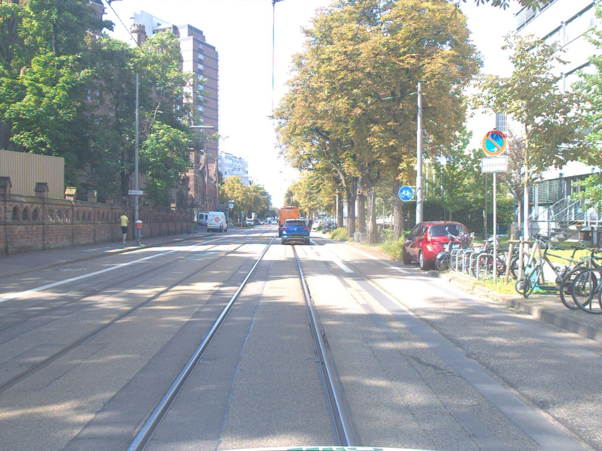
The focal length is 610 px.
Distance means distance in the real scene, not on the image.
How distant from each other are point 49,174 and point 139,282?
20.5m

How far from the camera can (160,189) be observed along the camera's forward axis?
2305 inches

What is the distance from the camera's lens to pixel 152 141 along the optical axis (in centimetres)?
4733

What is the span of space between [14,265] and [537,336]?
16.8 meters

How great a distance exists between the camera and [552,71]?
1275cm

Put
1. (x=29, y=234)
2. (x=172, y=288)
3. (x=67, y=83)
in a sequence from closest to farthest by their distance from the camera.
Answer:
(x=172, y=288)
(x=29, y=234)
(x=67, y=83)

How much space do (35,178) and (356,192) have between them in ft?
83.7

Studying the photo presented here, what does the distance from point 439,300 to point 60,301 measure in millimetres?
7158

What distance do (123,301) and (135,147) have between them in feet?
141

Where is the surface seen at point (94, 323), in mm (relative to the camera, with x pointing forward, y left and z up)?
(9025, 3063, -1377)

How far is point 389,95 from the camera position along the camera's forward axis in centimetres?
3074

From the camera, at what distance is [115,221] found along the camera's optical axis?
123 feet

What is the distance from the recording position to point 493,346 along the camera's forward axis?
24.8ft

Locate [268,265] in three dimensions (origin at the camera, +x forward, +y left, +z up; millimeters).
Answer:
(20202, 1062, -1252)

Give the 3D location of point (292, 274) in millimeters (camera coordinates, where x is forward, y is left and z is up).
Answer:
(16736, 236, -1283)

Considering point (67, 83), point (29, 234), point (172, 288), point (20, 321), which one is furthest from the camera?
point (67, 83)

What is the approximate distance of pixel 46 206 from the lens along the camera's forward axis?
26524mm

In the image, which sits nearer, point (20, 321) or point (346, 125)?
point (20, 321)

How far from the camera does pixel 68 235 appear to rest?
1166 inches

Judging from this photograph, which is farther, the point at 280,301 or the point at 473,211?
the point at 473,211

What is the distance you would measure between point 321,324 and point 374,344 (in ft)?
5.23

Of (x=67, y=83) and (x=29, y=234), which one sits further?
(x=67, y=83)

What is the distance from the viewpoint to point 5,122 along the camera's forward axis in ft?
126
